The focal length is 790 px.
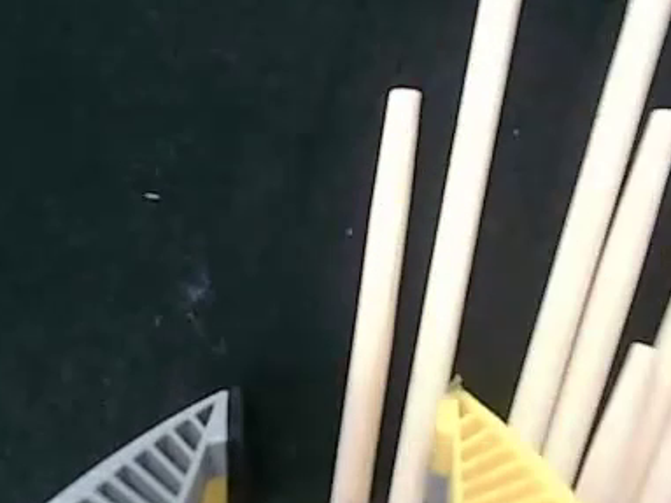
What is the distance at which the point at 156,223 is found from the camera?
13.3 centimetres

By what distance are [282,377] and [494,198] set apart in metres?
0.05

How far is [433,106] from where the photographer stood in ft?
0.42

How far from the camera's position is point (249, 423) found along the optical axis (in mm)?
137

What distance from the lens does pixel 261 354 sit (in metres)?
0.14

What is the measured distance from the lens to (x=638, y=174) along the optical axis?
124mm

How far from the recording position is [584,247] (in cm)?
12.6

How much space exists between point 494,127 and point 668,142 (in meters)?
0.03

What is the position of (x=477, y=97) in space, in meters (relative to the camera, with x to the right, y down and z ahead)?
(0.022, -0.024, 0.126)

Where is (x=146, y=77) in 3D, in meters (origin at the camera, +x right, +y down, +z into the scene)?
(-0.031, -0.028, 0.129)

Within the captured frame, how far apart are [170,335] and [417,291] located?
0.04 metres

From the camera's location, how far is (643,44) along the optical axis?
123 mm

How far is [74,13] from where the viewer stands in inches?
5.05

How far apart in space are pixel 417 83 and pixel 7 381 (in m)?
0.09

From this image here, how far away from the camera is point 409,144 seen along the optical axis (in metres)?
0.13

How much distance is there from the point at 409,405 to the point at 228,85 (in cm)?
6.0

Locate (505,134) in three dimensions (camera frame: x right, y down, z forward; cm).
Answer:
(2.6, -1.8, 12.6)

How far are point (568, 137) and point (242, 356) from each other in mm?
63
